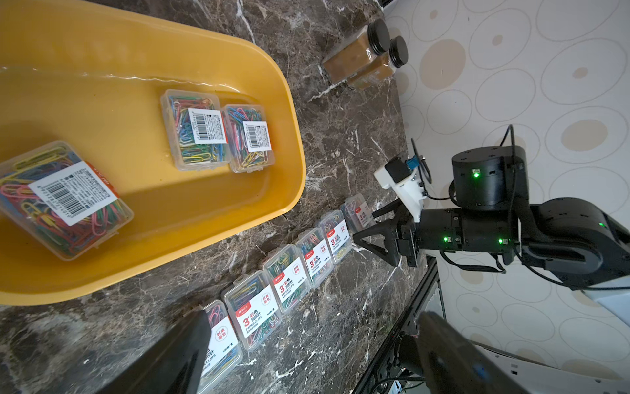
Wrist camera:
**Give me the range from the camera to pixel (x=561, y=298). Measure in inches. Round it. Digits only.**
21

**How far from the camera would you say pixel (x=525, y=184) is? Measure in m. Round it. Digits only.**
0.23

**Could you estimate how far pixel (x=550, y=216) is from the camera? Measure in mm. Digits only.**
241

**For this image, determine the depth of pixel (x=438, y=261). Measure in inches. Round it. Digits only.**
28

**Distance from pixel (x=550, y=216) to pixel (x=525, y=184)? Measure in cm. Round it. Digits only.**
5

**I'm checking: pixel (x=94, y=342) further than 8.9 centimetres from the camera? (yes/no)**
Yes.

